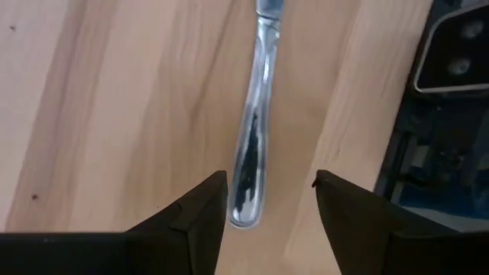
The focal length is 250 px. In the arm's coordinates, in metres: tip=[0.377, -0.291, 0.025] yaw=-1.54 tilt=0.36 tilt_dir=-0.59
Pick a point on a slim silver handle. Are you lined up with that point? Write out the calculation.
Slim silver handle: pixel (247, 198)
Spot straight below the gripper: (255, 172)
Gap right in the image ≈ -0.004 m
Gap up in the image ≈ -0.015 m
Image right, in the arm's axes = (cos(yaw), sin(yaw)) = (cos(-1.54), sin(-1.54)) = (0.031, -1.000)
Image up, in the arm's axes = (-sin(yaw), cos(yaw)) = (1.000, 0.031)
Move = gap right * image right + gap up * image up = -0.004 * (0.031, -1.000) + (-0.015) * (1.000, 0.031) = (-0.015, 0.004) m
New position = tip + move = (0.377, -0.291) + (-0.015, 0.004) = (0.362, -0.287) m
Distance to move = sqrt((-0.015)^2 + 0.004^2) = 0.016 m
Lined up (within 0.02 m)? 0.016 < 0.02, so yes
